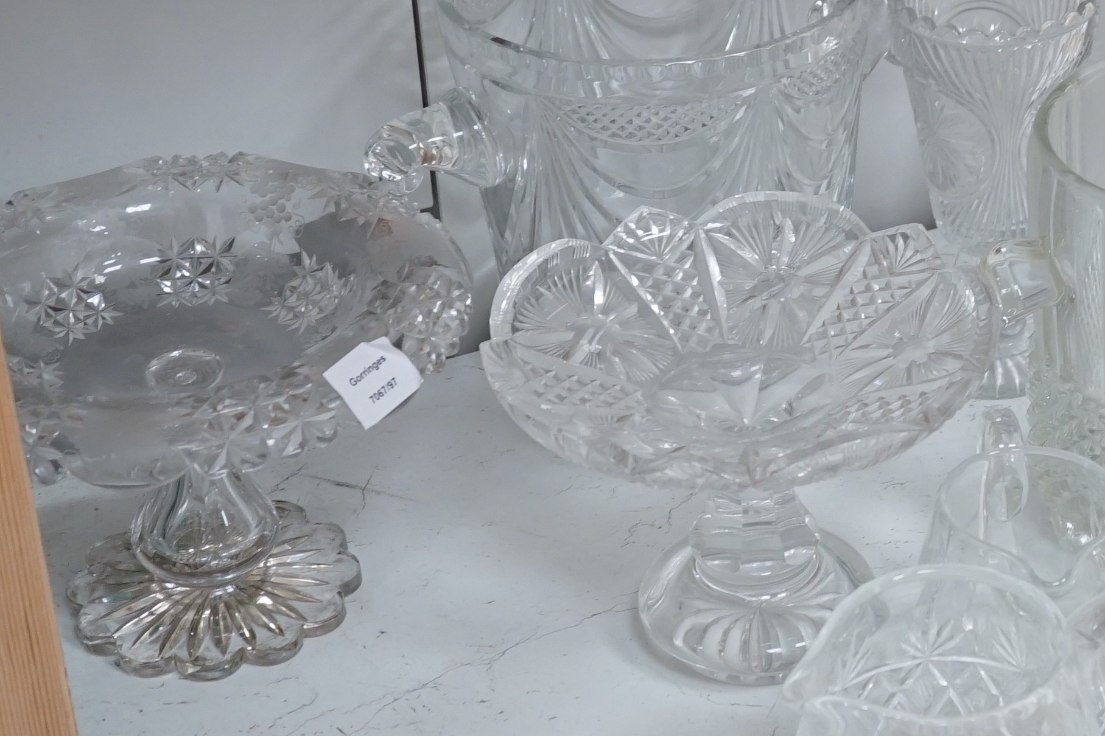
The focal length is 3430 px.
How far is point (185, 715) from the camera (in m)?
1.415
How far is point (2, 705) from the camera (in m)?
1.283
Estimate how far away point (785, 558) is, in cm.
146.2
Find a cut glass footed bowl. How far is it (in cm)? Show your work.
Pixel: (206, 382)
Edge pixels: (173, 673), (235, 156)
Size in pixels = √((235 − 173)² + (673 − 156)²) = 521 px
True size ≈ 22.2 cm
Distance = focal length × true size / size in pixels = 3430 × 22.2 / 521 = 146.2 cm
